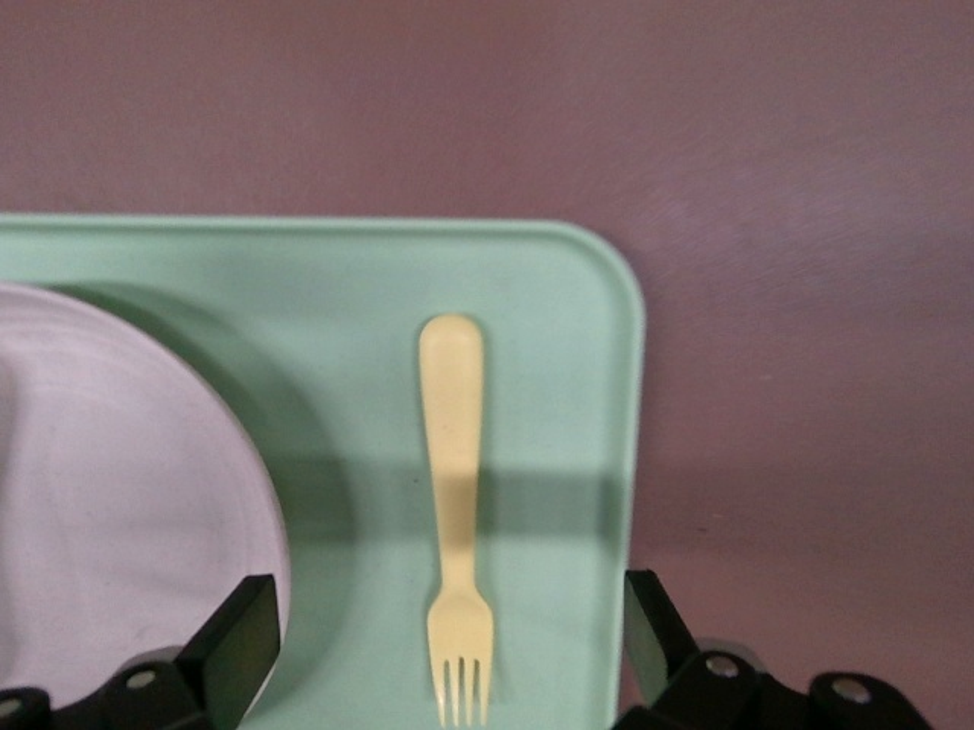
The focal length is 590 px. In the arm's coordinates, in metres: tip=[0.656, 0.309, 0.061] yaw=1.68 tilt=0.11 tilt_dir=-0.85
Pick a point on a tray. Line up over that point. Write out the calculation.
Tray: at (299, 315)
Where the gripper would land: (473, 501)
Gap right in the picture ≈ -0.062 m
Gap up in the picture ≈ 0.070 m
Picture right, in the arm's axes = (cos(yaw), sin(yaw)) = (cos(1.68), sin(1.68)) = (-0.109, 0.994)
Picture up, in the arm's axes = (-sin(yaw), cos(yaw)) = (-0.994, -0.109)
Move = gap right * picture right + gap up * picture up = -0.062 * (-0.109, 0.994) + 0.070 * (-0.994, -0.109) = (-0.063, -0.069) m
Target = tip + move = (0.656, 0.309) + (-0.063, -0.069) = (0.593, 0.240) m
Length of the move = sqrt((-0.063)^2 + (-0.069)^2) = 0.093 m
Lined up to begin with (within 0.02 m)? 0.093 >= 0.02, so no
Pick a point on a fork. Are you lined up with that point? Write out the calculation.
Fork: at (451, 342)
Where the gripper would land: (473, 501)
Gap right in the picture ≈ -0.006 m
Gap up in the picture ≈ 0.060 m
Picture right, in the arm's axes = (cos(yaw), sin(yaw)) = (cos(1.68), sin(1.68)) = (-0.109, 0.994)
Picture up, in the arm's axes = (-sin(yaw), cos(yaw)) = (-0.994, -0.109)
Move = gap right * picture right + gap up * picture up = -0.006 * (-0.109, 0.994) + 0.060 * (-0.994, -0.109) = (-0.059, -0.013) m
Target = tip + move = (0.656, 0.309) + (-0.059, -0.013) = (0.597, 0.296) m
Length of the move = sqrt((-0.059)^2 + (-0.013)^2) = 0.060 m
Lined up (within 0.02 m)? 0.060 >= 0.02, so no
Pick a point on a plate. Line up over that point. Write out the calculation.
Plate: at (140, 508)
Where the gripper would land: (473, 501)
Gap right in the picture ≈ -0.131 m
Gap up in the picture ≈ -0.005 m
Picture right, in the arm's axes = (cos(yaw), sin(yaw)) = (cos(1.68), sin(1.68)) = (-0.109, 0.994)
Picture up, in the arm's axes = (-sin(yaw), cos(yaw)) = (-0.994, -0.109)
Move = gap right * picture right + gap up * picture up = -0.131 * (-0.109, 0.994) + (-0.005) * (-0.994, -0.109) = (0.019, -0.130) m
Target = tip + move = (0.656, 0.309) + (0.019, -0.130) = (0.675, 0.179) m
Length of the move = sqrt(0.019^2 + (-0.130)^2) = 0.131 m
Lined up to begin with (within 0.02 m)? 0.131 >= 0.02, so no
